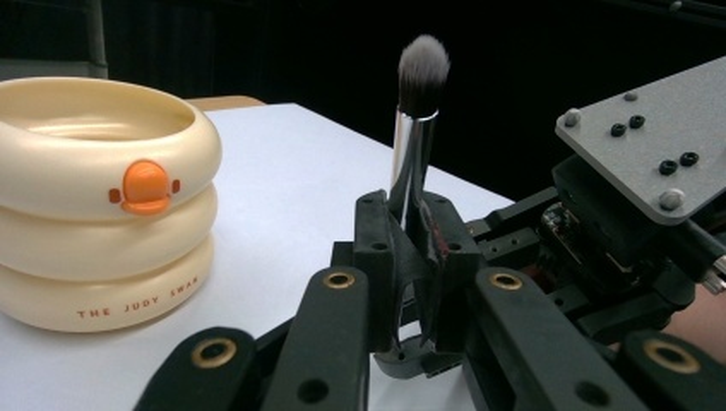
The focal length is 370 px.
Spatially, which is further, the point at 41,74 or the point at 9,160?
the point at 41,74

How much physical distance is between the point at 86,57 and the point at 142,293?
1.662 m

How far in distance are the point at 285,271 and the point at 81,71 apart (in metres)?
1.638

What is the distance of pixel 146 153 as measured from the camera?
0.484 feet

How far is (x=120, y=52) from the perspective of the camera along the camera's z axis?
1.816 m

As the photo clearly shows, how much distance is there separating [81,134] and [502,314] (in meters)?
0.228

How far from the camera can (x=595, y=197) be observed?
139 millimetres

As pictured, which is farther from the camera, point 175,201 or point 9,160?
point 175,201

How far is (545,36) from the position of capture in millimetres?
827

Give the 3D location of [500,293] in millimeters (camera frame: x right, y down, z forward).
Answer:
(25, 16, 68)

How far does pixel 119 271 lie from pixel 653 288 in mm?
224

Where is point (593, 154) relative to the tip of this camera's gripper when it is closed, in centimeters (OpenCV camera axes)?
(7.1, -2.5, 1.5)

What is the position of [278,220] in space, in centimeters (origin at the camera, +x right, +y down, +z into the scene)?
(-6.9, 1.2, 30.4)

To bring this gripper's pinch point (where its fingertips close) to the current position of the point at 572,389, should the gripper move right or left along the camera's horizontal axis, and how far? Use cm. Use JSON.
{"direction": "right", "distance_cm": 1.7}

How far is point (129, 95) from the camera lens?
0.660ft

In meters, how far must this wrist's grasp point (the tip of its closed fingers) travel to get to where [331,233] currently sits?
0.197

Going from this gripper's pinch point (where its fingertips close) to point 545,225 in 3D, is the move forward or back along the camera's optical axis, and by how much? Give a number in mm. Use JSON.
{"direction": "forward", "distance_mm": 59}

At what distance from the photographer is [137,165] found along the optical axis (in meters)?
0.143

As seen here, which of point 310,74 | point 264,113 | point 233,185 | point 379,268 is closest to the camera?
point 379,268

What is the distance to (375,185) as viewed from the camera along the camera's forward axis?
1.346 ft

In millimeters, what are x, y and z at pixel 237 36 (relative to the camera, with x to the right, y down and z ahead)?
(-452, -606, 1325)

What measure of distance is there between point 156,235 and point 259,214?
0.459ft

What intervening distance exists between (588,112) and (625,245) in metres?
0.051

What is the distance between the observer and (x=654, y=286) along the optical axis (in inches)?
5.84

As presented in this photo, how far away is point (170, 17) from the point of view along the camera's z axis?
76.37 inches

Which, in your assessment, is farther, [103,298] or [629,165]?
[103,298]

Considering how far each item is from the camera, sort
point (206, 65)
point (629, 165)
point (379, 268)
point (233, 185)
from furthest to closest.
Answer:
point (206, 65) > point (233, 185) > point (629, 165) > point (379, 268)
